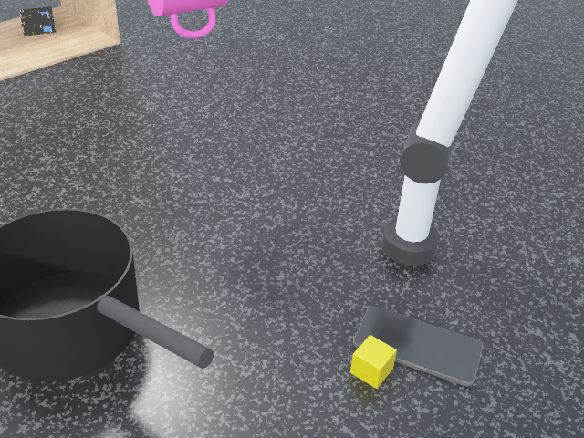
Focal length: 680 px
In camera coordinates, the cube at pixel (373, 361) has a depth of 83 centimetres.
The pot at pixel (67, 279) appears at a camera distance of 96 centimetres.
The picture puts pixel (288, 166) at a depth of 121 centimetres.
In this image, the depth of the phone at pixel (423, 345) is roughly 89 centimetres.
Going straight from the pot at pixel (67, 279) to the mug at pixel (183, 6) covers 41 centimetres.
